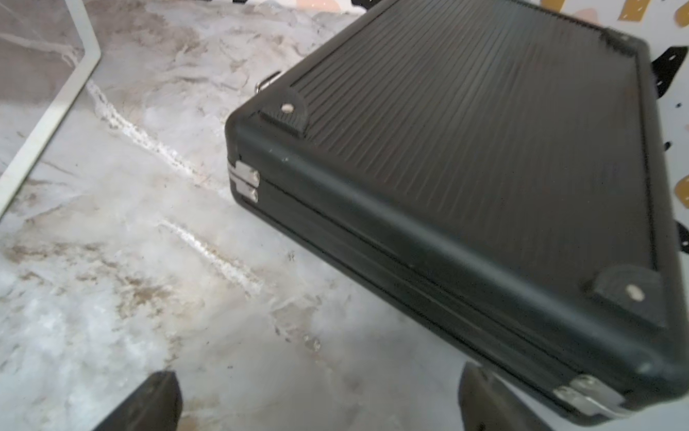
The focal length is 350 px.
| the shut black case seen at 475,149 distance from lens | 172 millimetres |
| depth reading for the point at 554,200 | 159 millimetres |
